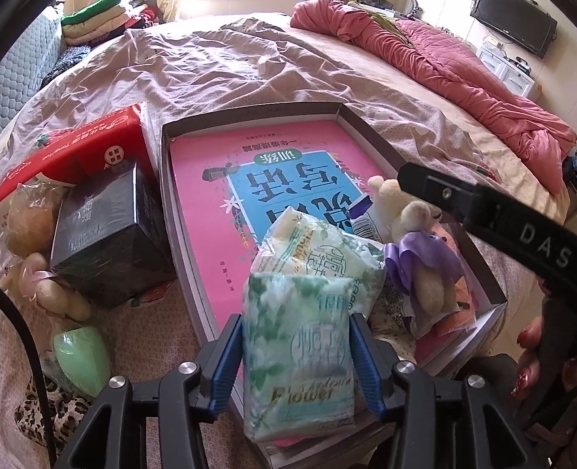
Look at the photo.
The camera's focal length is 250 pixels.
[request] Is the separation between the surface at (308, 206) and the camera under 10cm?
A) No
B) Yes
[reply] A
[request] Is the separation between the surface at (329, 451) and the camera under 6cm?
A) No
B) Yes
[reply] A
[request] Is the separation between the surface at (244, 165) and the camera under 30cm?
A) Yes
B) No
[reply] A
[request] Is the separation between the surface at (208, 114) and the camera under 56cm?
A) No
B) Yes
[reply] B
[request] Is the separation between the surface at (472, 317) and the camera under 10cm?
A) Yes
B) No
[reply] B
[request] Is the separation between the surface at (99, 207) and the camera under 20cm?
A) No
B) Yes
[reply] B
